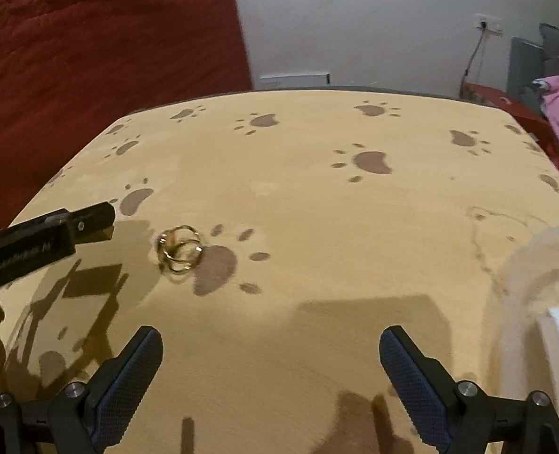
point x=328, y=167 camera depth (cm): 27.3
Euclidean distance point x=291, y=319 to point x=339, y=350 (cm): 3.4
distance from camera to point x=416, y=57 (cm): 127.8
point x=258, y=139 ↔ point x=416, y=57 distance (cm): 148.5
